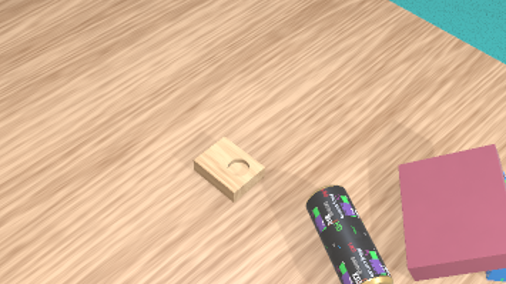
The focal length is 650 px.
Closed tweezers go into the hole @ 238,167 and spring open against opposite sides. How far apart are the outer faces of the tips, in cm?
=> 2.8 cm
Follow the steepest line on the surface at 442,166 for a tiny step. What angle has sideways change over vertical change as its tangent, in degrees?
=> 62°
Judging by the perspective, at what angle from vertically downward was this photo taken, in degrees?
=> 40°
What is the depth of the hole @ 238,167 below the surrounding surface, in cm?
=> 0.7 cm
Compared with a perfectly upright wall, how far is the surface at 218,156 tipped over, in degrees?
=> 90°
